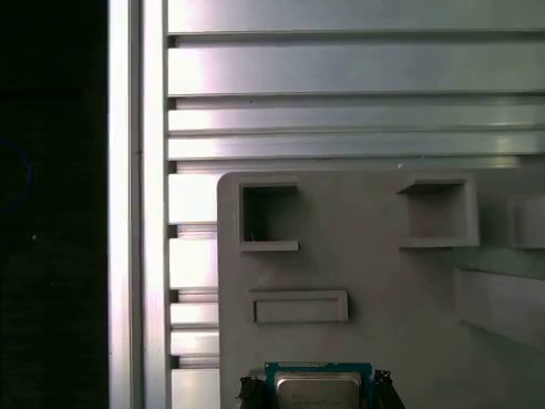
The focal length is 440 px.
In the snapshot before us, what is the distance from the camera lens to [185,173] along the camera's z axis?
0.279 meters

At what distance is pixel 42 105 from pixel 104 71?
0.186 meters

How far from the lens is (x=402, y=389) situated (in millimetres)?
252

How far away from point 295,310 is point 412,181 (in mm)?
97

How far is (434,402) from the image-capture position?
0.251 m

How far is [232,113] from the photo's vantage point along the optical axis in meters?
0.278

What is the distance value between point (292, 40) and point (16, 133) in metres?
1.129

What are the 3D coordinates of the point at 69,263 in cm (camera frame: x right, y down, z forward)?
(-52.1, 15.2, 113.8)

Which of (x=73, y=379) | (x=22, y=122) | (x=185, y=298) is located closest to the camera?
(x=185, y=298)

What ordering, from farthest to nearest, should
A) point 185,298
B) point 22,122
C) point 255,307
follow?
point 22,122
point 185,298
point 255,307

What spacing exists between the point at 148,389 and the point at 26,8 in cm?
126.9

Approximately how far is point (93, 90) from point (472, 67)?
3.619 ft

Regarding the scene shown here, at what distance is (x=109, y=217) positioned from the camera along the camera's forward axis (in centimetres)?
27.4

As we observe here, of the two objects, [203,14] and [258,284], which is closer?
[258,284]

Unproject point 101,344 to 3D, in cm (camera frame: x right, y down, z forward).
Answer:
(-43.3, 35.5, 111.1)

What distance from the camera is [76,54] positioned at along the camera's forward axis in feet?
3.899

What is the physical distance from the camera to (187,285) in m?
0.269

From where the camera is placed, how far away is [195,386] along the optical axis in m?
0.263

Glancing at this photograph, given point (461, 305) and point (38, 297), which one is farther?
point (38, 297)

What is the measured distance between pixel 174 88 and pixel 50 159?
102.9cm

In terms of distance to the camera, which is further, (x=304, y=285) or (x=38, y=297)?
(x=38, y=297)

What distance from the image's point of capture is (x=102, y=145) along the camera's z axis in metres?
1.167

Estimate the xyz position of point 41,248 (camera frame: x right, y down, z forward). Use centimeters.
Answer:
(-59.4, 11.5, 114.5)
